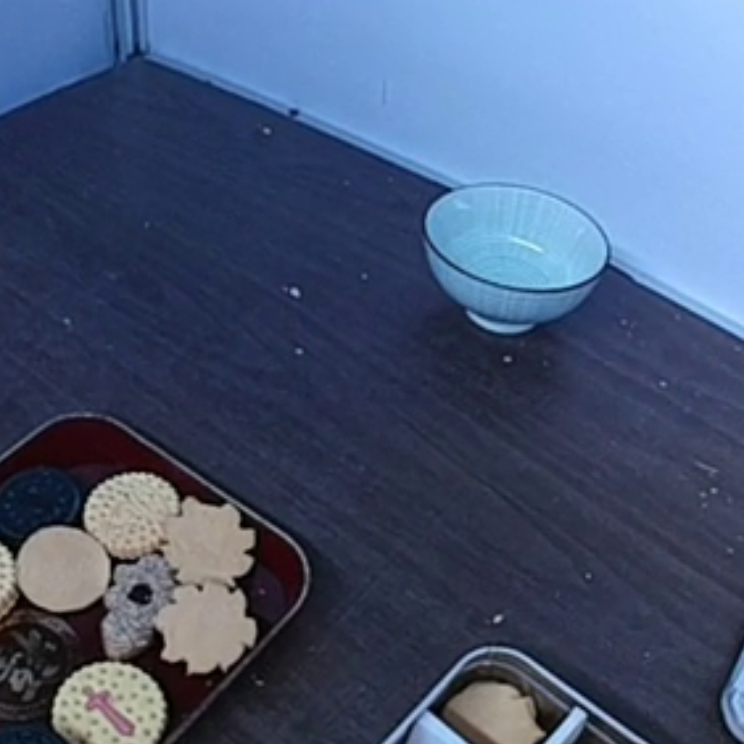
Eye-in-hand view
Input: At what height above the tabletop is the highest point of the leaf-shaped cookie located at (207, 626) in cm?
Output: 1.8 centimetres
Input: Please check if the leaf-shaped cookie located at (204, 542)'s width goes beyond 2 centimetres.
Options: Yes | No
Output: Yes
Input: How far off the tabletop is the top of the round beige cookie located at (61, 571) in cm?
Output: 1.7 centimetres
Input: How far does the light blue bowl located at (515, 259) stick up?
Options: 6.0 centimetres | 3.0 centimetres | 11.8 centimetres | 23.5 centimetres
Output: 6.0 centimetres
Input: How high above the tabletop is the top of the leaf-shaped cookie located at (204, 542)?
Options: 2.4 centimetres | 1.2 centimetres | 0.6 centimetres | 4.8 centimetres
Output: 2.4 centimetres
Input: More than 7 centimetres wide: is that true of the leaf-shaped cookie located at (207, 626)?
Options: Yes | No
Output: No
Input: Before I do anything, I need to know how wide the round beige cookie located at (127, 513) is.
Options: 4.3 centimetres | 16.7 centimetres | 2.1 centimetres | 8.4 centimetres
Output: 4.3 centimetres
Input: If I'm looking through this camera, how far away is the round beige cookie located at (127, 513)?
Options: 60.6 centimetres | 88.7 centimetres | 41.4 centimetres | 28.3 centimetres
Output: 41.4 centimetres
